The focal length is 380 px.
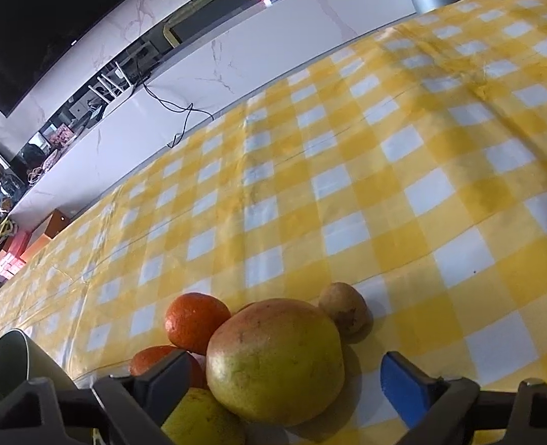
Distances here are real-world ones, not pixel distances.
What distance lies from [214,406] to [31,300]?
1.602 ft

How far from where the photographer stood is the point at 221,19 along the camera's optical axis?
1632mm

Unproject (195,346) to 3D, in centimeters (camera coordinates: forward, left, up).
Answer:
(21.6, 4.7, -7.3)

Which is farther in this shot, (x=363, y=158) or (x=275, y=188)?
(x=275, y=188)

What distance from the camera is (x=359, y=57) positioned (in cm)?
40.8

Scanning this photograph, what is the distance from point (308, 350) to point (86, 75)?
6.636ft

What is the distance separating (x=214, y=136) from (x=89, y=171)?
1597 millimetres

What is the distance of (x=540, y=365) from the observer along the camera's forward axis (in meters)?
0.126

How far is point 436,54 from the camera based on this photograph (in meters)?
0.334

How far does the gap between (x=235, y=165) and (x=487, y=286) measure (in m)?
0.280

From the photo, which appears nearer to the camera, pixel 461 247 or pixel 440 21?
pixel 461 247

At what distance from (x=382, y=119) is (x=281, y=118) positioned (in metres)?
0.132

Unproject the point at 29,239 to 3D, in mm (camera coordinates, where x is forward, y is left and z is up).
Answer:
(1924, 1459, -62)

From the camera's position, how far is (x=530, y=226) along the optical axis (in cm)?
16.8

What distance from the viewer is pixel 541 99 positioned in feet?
0.755

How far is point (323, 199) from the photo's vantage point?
11.09 inches

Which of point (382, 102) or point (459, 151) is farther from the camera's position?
point (382, 102)

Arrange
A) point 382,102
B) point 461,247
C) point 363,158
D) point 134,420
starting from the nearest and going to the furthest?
1. point 134,420
2. point 461,247
3. point 363,158
4. point 382,102

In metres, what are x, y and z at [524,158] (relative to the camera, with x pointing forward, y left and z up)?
(0.201, -0.158, 0.045)

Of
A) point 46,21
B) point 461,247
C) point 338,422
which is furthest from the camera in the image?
point 46,21

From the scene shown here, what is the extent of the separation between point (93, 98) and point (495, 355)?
81.92 inches

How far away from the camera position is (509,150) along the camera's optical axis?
0.212m

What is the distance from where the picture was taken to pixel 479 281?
0.560 ft
